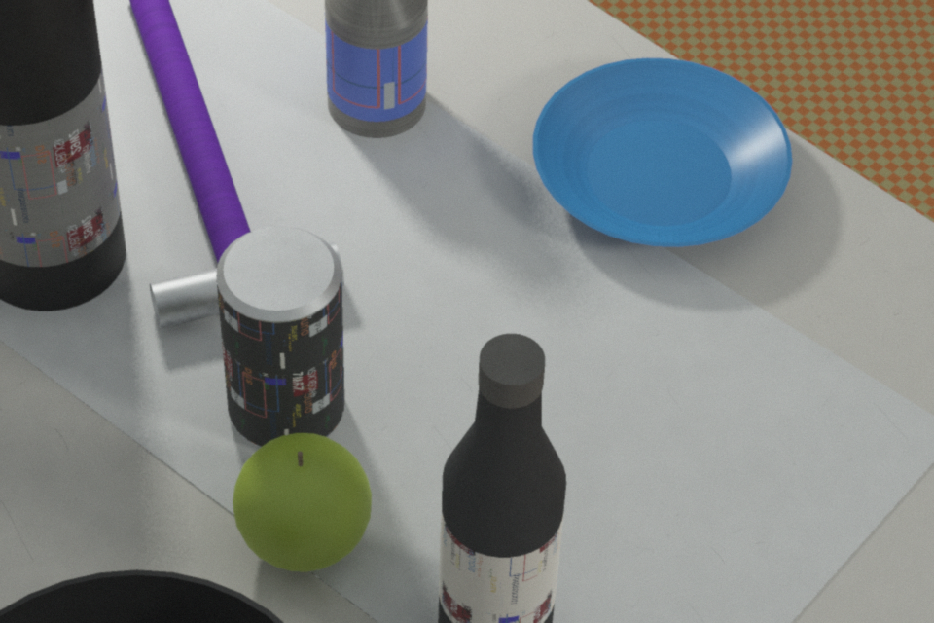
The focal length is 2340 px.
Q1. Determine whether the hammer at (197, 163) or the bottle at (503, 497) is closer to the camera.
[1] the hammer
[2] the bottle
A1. 2

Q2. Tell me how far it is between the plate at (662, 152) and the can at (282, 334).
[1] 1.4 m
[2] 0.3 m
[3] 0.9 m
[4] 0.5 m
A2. 2

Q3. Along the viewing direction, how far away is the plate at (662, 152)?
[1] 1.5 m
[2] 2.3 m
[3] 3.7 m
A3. 1

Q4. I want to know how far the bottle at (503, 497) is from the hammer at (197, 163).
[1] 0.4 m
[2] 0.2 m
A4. 1

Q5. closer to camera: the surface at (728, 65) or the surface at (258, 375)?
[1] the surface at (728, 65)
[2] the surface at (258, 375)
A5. 2

